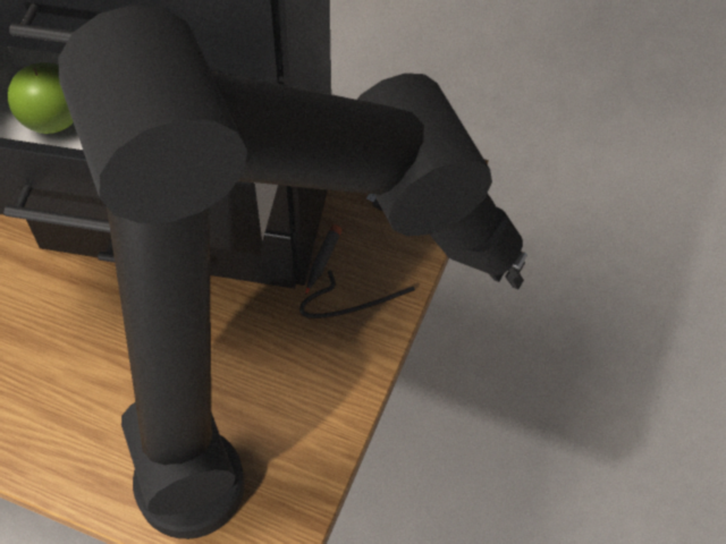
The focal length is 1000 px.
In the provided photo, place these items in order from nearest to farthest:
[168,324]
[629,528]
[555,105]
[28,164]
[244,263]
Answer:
[168,324]
[28,164]
[244,263]
[629,528]
[555,105]

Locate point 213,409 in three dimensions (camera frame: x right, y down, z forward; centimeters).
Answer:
(-17.5, 16.2, 117.0)

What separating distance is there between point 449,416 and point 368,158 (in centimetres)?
127.7

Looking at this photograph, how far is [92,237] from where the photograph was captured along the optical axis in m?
1.231

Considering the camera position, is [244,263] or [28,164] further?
[244,263]

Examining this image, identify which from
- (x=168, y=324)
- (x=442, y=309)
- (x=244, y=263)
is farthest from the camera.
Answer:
(x=442, y=309)

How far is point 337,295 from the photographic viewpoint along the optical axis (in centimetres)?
125.6

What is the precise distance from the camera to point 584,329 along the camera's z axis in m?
2.050

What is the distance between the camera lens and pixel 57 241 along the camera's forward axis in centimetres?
125.5

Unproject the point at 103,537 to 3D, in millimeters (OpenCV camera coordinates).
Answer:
(-285, 292, 1094)

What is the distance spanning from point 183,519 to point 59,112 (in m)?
0.446

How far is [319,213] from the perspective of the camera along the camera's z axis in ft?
4.253

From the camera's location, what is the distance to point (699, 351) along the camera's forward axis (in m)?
2.025

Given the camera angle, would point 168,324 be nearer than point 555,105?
Yes

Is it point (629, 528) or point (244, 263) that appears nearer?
point (244, 263)

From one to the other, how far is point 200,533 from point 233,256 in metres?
0.331

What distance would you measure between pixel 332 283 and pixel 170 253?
22.85 inches

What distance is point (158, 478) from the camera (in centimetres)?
97.1

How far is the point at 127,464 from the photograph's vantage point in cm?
113.3

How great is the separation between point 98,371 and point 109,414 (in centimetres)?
6.0

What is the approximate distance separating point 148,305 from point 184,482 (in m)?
0.298

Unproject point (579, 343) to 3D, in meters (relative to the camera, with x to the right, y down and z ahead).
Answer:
(0.441, 0.147, 2.031)

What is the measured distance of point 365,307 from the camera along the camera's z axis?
124.2cm
